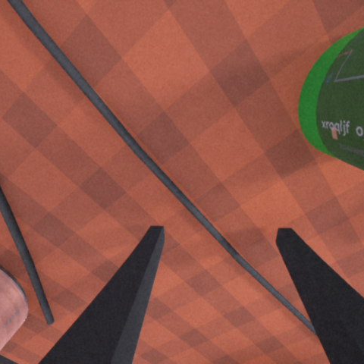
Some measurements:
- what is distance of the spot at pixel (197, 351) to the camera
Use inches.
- 6.0 inches.
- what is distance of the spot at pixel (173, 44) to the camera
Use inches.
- 2.9 inches.
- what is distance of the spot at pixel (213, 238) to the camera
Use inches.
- 4.2 inches.
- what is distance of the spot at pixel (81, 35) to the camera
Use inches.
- 3.1 inches.
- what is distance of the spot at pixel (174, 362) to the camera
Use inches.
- 6.4 inches.
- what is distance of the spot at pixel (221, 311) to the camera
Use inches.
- 5.2 inches.
